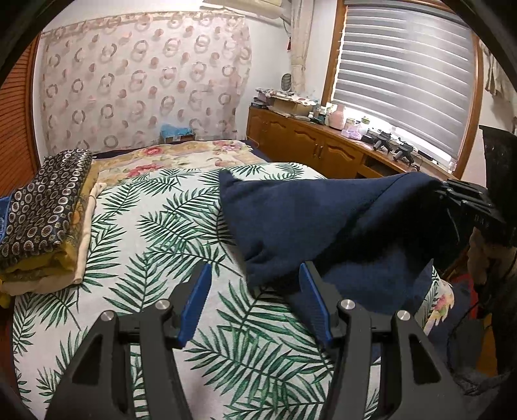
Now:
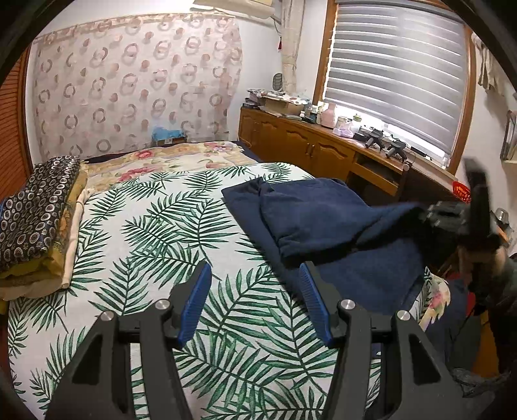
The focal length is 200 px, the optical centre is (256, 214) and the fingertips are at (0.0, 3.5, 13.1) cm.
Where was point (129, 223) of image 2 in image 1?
[145, 218]
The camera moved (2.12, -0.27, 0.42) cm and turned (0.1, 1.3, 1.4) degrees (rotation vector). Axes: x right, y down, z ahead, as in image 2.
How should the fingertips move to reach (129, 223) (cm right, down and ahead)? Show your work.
In image 1: (145, 218)
Lens distortion: too large to triangulate
Estimated depth: about 27.0 cm
Right of the camera: about -20.2 cm
Down from the camera: about 1.4 cm
Offset = (right, down, depth) - fingertips = (-20.2, 1.4, 27.0) - (0.0, 3.5, 13.1) = (-20.2, -2.1, 13.9) cm
Between the fingers? no
